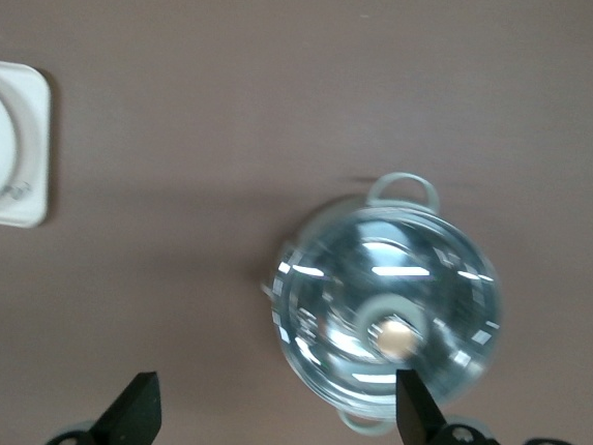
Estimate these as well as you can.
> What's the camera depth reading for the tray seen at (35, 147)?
56.5 cm
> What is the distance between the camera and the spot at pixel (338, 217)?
45.7 cm
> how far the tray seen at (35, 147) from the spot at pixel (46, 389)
37.3 cm
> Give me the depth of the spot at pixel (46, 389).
62.4 cm
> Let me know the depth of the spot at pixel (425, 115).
52.3 cm
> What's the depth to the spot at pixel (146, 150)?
55.9 cm
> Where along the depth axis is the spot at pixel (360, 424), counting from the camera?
59.2 cm
